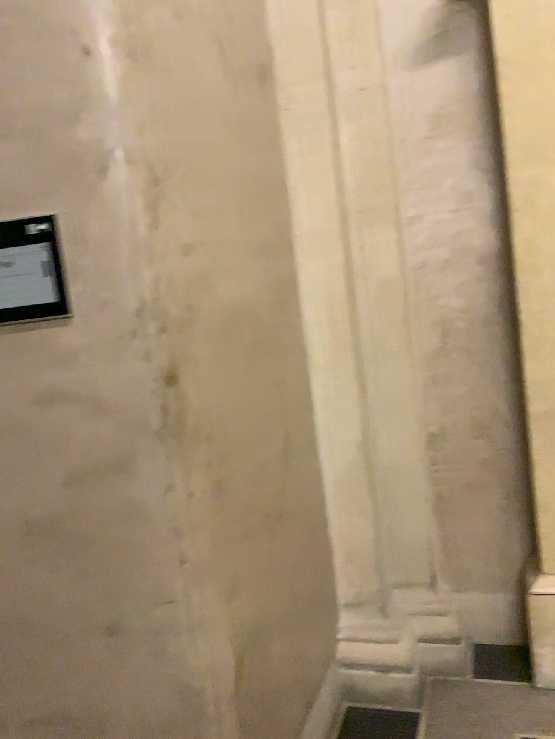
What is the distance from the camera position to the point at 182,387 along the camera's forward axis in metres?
1.39

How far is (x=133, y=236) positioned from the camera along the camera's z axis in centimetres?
125

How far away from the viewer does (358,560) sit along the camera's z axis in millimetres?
2283

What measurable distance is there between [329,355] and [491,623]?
131cm

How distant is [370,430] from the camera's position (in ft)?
7.74

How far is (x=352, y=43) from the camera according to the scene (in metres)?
2.25

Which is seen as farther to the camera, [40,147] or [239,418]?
[239,418]

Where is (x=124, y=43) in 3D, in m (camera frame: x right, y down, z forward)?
(-0.32, -0.66, 1.28)

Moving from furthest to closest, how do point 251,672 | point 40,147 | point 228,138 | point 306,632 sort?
point 306,632, point 228,138, point 251,672, point 40,147

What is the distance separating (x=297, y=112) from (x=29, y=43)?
109 cm

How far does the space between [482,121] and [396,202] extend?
419 mm

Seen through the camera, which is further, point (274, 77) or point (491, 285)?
point (491, 285)

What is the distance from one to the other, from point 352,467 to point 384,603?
579mm

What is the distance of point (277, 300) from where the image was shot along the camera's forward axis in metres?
2.10

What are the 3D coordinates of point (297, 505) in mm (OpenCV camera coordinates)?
(74, 494, 2113)

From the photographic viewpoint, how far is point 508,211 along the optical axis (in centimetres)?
206

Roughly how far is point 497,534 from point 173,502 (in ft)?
5.39

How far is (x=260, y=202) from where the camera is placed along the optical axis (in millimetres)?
2041

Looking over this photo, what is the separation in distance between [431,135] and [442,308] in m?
0.66

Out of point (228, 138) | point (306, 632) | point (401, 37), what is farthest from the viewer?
point (401, 37)

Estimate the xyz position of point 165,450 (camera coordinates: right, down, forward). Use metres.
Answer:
(-0.24, 0.19, 1.31)

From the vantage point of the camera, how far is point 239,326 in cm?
176

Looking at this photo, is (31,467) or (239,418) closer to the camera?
(31,467)
